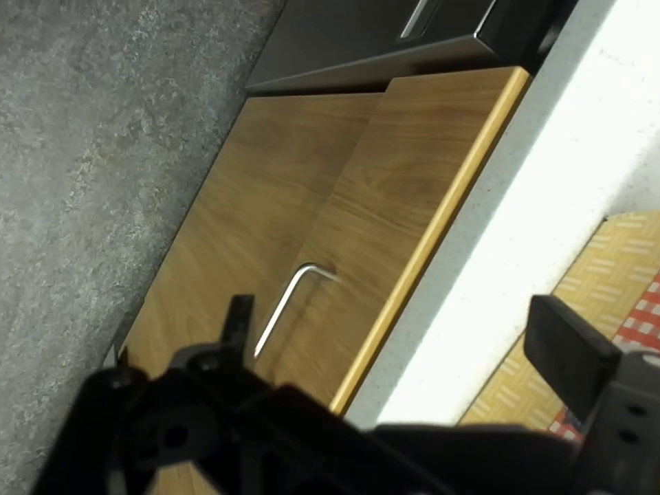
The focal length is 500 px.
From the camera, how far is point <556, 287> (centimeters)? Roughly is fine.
~32cm.

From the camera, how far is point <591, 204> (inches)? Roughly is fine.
~13in.

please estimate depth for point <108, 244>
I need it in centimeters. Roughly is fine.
~105cm.

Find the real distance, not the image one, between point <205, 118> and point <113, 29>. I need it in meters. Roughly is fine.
~0.24m.

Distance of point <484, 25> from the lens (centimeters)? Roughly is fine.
~33cm.

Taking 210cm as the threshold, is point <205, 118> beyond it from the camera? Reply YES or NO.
NO.

